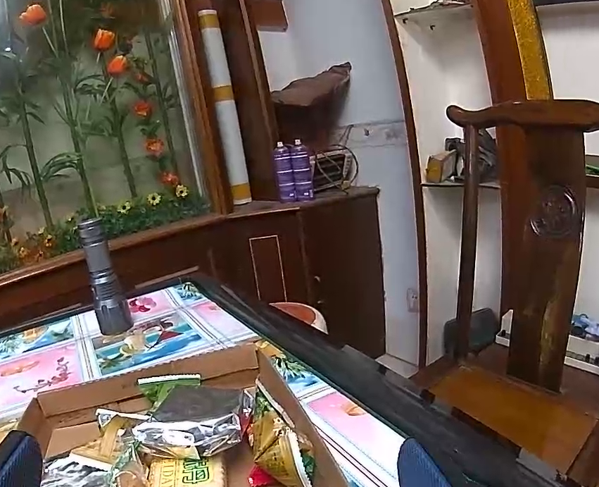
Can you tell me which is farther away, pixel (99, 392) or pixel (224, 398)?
pixel (99, 392)
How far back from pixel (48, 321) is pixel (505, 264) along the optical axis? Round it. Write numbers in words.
twenty-four inches
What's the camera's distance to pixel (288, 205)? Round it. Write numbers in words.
sixty inches
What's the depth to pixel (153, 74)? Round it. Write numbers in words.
fifty-five inches
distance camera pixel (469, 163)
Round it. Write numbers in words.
thirty-two inches
